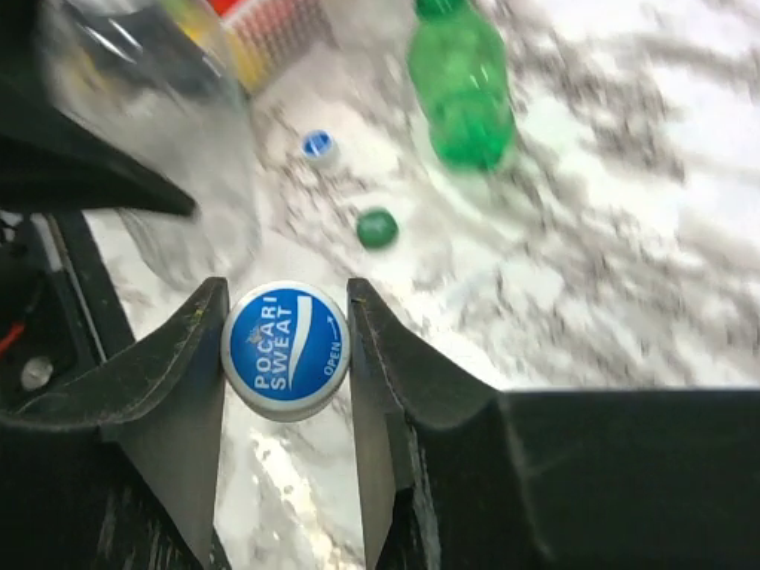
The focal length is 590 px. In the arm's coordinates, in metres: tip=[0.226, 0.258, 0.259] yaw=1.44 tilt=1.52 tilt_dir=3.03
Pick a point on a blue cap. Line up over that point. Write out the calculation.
Blue cap: at (284, 350)
Spot straight below the gripper: (445, 489)
Error right in the picture ≈ 0.005 m (as if seen from straight overhead; perspective puts the point's pixel left of the landing spot)
Error up in the picture ≈ -0.022 m (as if seen from straight overhead; perspective puts the point's pixel above the landing spot)
Picture right, in the arm's axes = (cos(yaw), sin(yaw)) = (cos(1.44), sin(1.44)) = (0.130, 0.991)
Picture up, in the arm's axes = (-sin(yaw), cos(yaw)) = (-0.991, 0.130)
Move = error right × picture right + error up × picture up = 0.005 × (0.130, 0.991) + (-0.022) × (-0.991, 0.130) = (0.022, 0.002) m
Goal = tip + move = (0.226, 0.258) + (0.022, 0.002) = (0.248, 0.260) m
Distance to move = √(0.022² + 0.002²) = 0.022 m
Lined up before moving (within 0.02 m)? 0.022 ≥ 0.02, so no
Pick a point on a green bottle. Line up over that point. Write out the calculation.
Green bottle: at (455, 49)
Spot straight below the gripper: (445, 489)
Error right in the picture ≈ 0.058 m
Error up in the picture ≈ 0.212 m
Picture right, in the arm's axes = (cos(yaw), sin(yaw)) = (cos(1.44), sin(1.44)) = (0.130, 0.991)
Picture up, in the arm's axes = (-sin(yaw), cos(yaw)) = (-0.991, 0.130)
Move = error right × picture right + error up × picture up = 0.058 × (0.130, 0.991) + 0.212 × (-0.991, 0.130) = (-0.203, 0.085) m
Goal = tip + move = (0.226, 0.258) + (-0.203, 0.085) = (0.023, 0.343) m
Distance to move = √((-0.203)² + 0.085²) = 0.220 m
Lined up before moving (within 0.02 m)? 0.220 ≥ 0.02, so no
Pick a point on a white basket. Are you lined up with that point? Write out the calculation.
White basket: at (277, 23)
Spot straight below the gripper: (445, 489)
Error right in the picture ≈ -0.085 m
Error up in the picture ≈ 0.387 m
Picture right, in the arm's axes = (cos(yaw), sin(yaw)) = (cos(1.44), sin(1.44)) = (0.130, 0.991)
Picture up, in the arm's axes = (-sin(yaw), cos(yaw)) = (-0.991, 0.130)
Move = error right × picture right + error up × picture up = -0.085 × (0.130, 0.991) + 0.387 × (-0.991, 0.130) = (-0.395, -0.034) m
Goal = tip + move = (0.226, 0.258) + (-0.395, -0.034) = (-0.169, 0.224) m
Distance to move = √((-0.395)² + (-0.034)²) = 0.396 m
Lined up (within 0.02 m)? 0.396 ≥ 0.02, so no
